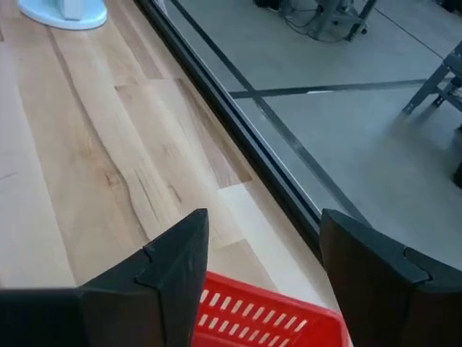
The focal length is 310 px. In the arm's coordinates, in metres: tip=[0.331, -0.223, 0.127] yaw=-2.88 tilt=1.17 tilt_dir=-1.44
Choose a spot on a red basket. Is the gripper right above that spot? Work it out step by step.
Red basket: pixel (247, 316)
Going straight down, the gripper lands at: (194, 345)
Offset right in the picture ≈ 0.025 m
Offset up in the picture ≈ 0.009 m
Picture right, in the arm's axes = (cos(yaw), sin(yaw)) = (cos(-2.88), sin(-2.88)) = (-0.966, -0.259)
Picture up, in the arm's axes = (-sin(yaw), cos(yaw)) = (0.259, -0.966)
Move = offset right · picture right + offset up · picture up = 0.025 · (-0.966, -0.259) + 0.009 · (0.259, -0.966) = (-0.022, -0.015) m
Goal = tip + move = (0.331, -0.223) + (-0.022, -0.015) = (0.309, -0.238) m
Length of the move = √((-0.022)² + (-0.015)²) = 0.027 m
Lined up (within 0.02 m)? 0.027 ≥ 0.02, so no
